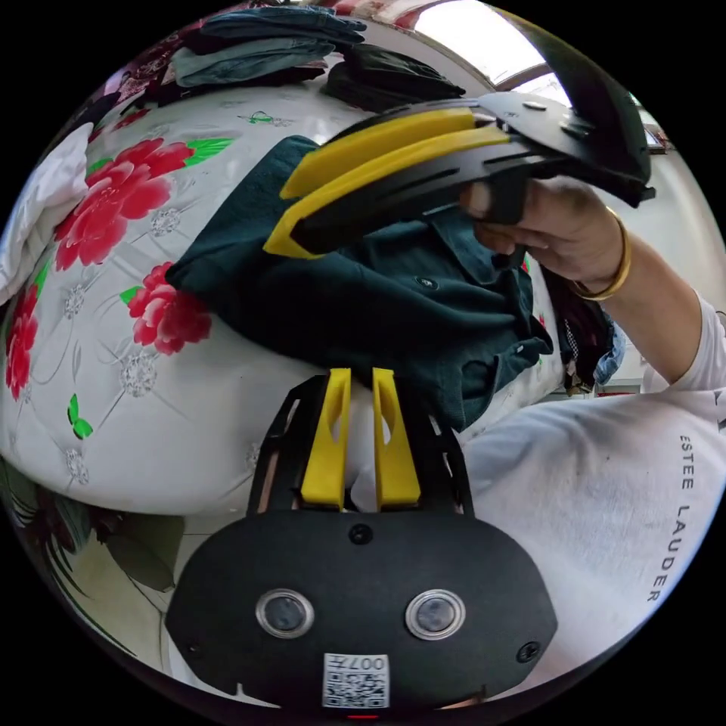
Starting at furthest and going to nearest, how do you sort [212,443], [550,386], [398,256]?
[550,386] → [398,256] → [212,443]

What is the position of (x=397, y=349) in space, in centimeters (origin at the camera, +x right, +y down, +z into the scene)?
(4.0, -2.5, 26.1)

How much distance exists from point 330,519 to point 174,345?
20.4 cm

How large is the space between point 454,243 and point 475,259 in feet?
0.20

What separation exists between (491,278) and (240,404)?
491 mm

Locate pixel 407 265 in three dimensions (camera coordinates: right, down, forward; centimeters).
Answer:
(6.2, -15.0, 28.4)

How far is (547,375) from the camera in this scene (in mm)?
606

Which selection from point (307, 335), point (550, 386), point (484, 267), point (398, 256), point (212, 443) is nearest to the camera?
point (212, 443)

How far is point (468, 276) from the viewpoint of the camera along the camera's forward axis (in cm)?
34.7

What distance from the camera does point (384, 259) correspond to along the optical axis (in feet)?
0.87

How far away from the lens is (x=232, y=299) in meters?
0.17

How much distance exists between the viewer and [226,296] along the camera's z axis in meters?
0.17

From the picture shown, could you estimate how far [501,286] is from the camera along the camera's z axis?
39.4 centimetres

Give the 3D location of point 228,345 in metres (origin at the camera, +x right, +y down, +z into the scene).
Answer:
(-0.128, -0.022, 0.175)

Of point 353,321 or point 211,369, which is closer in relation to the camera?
point 211,369

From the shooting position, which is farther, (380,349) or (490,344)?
(490,344)

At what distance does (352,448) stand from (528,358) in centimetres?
44.2

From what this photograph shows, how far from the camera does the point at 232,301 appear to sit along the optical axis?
172 millimetres

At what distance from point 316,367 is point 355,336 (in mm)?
56

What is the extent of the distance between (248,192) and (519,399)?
0.66 m

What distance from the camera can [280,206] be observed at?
0.620ft

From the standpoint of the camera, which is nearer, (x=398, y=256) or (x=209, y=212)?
(x=209, y=212)

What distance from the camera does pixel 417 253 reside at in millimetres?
294
